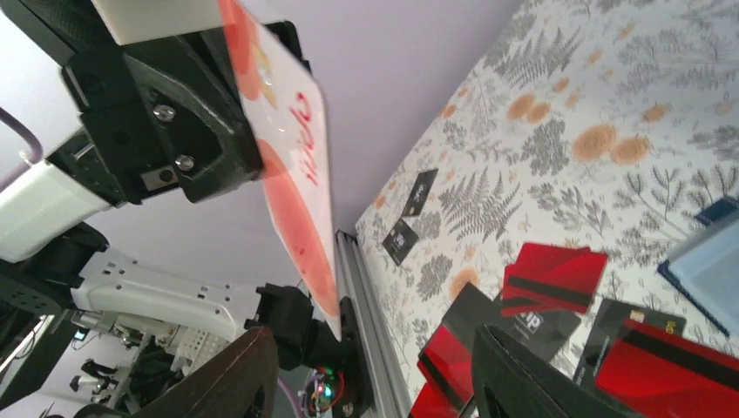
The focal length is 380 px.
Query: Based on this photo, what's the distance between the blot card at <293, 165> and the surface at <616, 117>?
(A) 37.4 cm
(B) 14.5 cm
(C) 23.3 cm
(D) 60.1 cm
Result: A
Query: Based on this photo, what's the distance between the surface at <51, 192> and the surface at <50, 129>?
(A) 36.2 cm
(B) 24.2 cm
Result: A
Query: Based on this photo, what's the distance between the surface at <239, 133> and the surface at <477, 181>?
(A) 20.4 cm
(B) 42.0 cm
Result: B
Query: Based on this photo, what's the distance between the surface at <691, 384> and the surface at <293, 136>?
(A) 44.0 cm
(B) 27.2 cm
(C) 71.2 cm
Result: B
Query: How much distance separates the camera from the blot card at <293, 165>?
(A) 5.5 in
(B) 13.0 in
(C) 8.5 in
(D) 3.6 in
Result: D
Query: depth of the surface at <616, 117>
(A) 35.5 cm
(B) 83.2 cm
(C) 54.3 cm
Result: A
